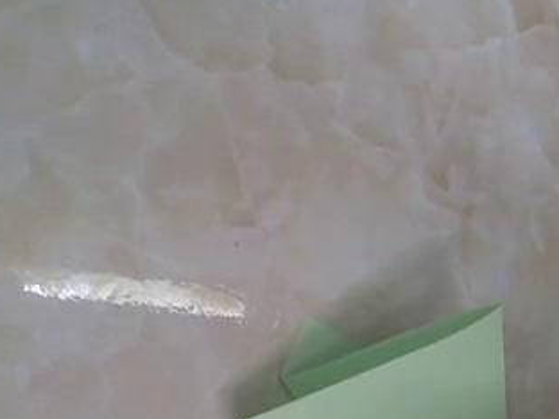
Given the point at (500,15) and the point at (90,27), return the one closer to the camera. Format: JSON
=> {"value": "point at (90,27)"}
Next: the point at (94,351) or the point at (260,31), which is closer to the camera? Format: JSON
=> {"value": "point at (94,351)"}
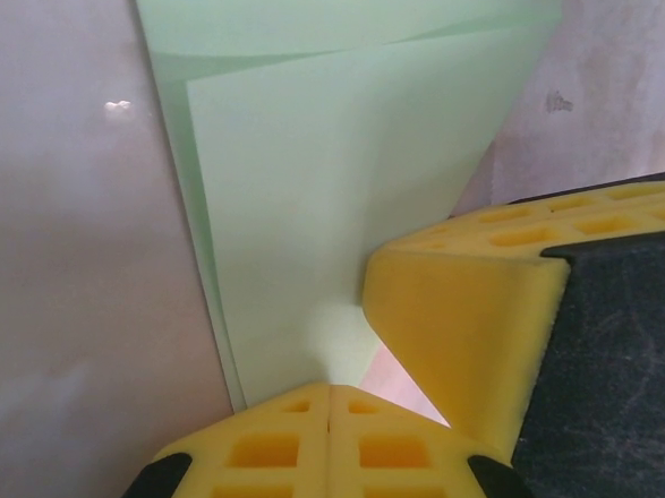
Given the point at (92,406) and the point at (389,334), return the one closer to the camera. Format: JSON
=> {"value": "point at (92,406)"}
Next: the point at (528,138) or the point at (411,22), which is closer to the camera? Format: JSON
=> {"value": "point at (411,22)"}
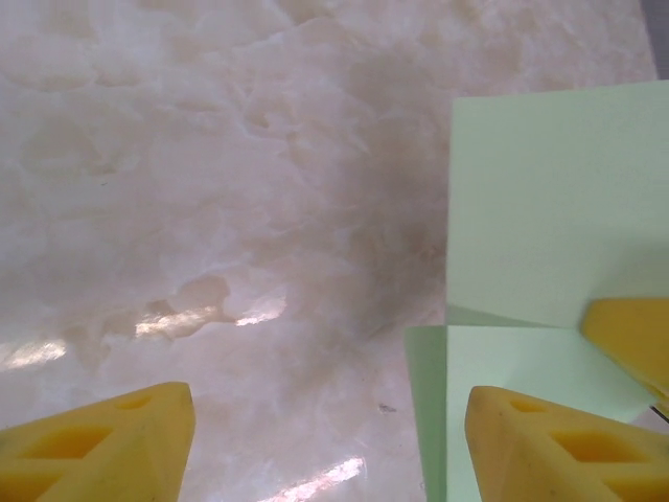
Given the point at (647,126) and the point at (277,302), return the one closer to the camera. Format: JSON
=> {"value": "point at (647,126)"}
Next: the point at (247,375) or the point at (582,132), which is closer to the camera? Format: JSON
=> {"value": "point at (582,132)"}
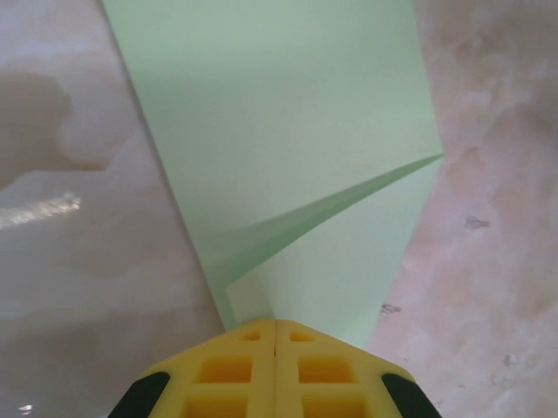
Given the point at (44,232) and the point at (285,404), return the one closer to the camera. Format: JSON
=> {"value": "point at (285,404)"}
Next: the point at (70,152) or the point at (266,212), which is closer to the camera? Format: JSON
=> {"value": "point at (70,152)"}
